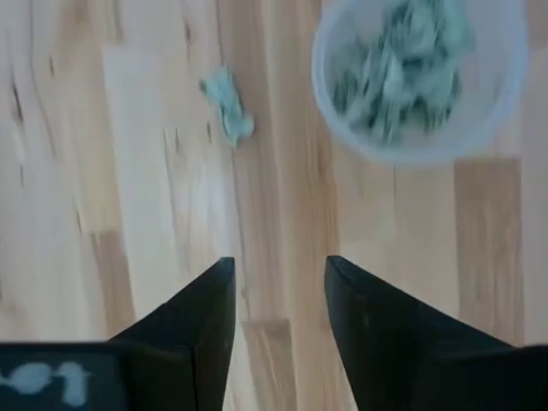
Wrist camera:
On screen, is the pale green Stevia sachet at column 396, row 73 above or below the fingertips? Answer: above
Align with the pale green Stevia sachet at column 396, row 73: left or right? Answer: right
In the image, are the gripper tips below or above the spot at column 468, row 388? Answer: above
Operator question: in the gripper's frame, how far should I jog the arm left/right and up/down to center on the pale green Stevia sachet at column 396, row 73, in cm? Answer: right 7.1 cm / up 5.7 cm
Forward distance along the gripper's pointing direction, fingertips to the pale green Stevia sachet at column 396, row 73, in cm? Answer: 12.3 cm
